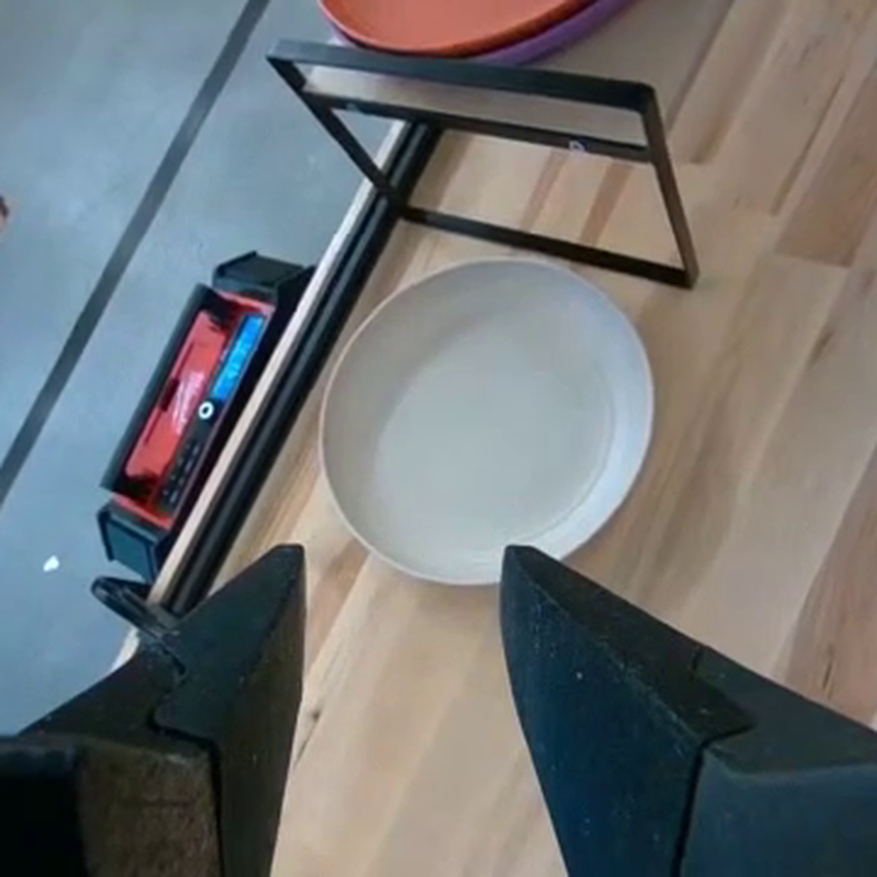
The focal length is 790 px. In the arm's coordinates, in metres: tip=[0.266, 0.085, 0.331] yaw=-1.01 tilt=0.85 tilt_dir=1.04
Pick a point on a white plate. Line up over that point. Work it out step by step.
White plate: at (486, 417)
Going straight down, the gripper lands at: (685, 712)
Gap right in the picture ≈ -0.087 m
Gap up in the picture ≈ 0.175 m
Picture right, in the arm's axes = (cos(yaw), sin(yaw)) = (cos(-1.01), sin(-1.01)) = (0.532, -0.847)
Picture up, in the arm's axes = (-sin(yaw), cos(yaw)) = (0.847, 0.532)
Move = gap right × picture right + gap up × picture up = -0.087 × (0.532, -0.847) + 0.175 × (0.847, 0.532) = (0.102, 0.167) m
Target = tip + move = (0.266, 0.085) + (0.102, 0.167) = (0.368, 0.252) m
Distance to move = √(0.102² + 0.167²) = 0.196 m
Already lined up (within 0.02 m)? 0.196 ≥ 0.02, so no
